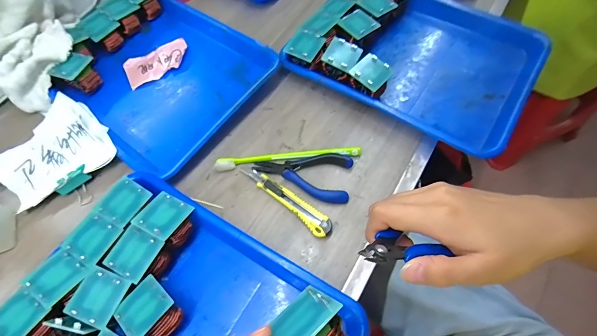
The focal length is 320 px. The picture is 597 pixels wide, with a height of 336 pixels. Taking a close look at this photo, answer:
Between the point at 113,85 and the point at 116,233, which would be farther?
the point at 113,85

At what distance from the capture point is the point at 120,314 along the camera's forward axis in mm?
309

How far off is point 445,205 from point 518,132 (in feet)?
4.325

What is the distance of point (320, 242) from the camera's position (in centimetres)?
37.0

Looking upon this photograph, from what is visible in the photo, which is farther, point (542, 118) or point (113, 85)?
point (542, 118)

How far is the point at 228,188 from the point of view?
1.369ft

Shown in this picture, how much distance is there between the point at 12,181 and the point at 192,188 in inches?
9.23

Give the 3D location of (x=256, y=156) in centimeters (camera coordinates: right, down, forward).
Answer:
(-5.4, -1.5, 42.3)

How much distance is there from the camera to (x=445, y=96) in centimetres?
46.4

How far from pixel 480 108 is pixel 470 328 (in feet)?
0.968

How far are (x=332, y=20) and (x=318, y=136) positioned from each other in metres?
0.184

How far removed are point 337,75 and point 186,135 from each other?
234 mm

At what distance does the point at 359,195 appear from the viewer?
39.3cm

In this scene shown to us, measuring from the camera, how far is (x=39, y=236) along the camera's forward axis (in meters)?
0.417

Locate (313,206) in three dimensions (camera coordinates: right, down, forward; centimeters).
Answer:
(2.0, 4.7, 39.2)

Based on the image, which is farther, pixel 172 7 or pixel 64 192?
pixel 172 7

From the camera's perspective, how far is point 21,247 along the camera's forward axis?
1.343 ft

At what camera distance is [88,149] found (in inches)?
16.92

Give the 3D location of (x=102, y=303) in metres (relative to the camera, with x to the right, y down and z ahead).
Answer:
(-0.188, 0.130, 0.313)

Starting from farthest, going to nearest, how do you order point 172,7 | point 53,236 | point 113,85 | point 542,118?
point 542,118
point 172,7
point 113,85
point 53,236

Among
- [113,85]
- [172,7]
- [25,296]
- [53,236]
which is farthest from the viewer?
[172,7]

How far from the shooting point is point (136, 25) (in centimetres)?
55.4

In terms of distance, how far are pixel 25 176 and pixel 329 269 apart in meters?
0.415
